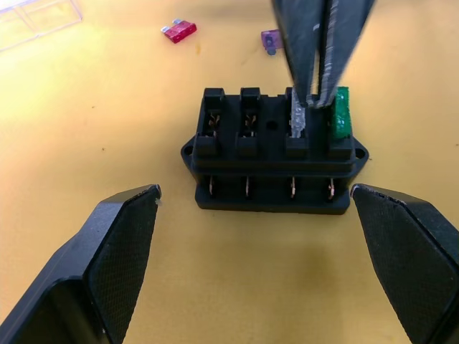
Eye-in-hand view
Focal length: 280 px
Of the purple fuse at (269, 39) and the black fuse box at (272, 154), the one with the larger depth is the purple fuse.
The span of the red fuse at (179, 31) from edge to edge is 1.8 cm.
The green fuse at (341, 115) has a depth from the camera of 9.9 cm.
